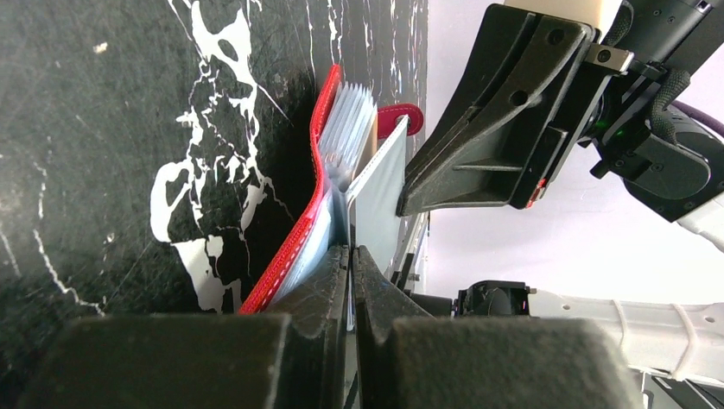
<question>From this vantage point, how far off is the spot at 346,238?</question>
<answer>roughly 5 in</answer>
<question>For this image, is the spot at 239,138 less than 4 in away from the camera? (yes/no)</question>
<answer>no</answer>
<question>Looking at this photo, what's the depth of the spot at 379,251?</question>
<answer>roughly 7 in</answer>
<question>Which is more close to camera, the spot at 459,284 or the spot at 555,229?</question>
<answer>the spot at 555,229</answer>
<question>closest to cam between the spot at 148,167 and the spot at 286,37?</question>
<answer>the spot at 148,167</answer>
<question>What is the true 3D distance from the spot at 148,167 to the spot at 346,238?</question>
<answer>roughly 3 in</answer>
